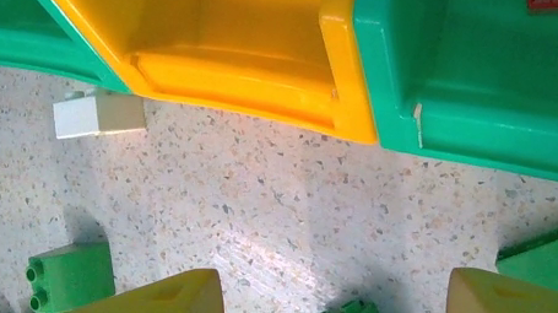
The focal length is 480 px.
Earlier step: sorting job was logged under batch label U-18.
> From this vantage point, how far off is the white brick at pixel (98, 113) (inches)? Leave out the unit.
9.3
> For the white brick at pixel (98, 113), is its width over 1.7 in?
nope
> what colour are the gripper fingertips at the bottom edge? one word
Yellow
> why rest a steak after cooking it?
Resting lets the juices settle back into the meat so fewer run out when you cut it.
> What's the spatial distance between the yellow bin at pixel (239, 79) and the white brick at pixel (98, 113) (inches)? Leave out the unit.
3.7
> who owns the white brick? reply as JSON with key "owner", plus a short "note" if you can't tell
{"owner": null, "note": "can't tell from a photo"}
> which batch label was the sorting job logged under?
The sorting job was logged under batch label U-18.
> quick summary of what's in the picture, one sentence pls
Plastic bins sit along the top of a speckled floor with a few toy bricks scattered around, and two gripper fingertips show at the bottom edge.
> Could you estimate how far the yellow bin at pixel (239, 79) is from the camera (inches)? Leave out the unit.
7.3
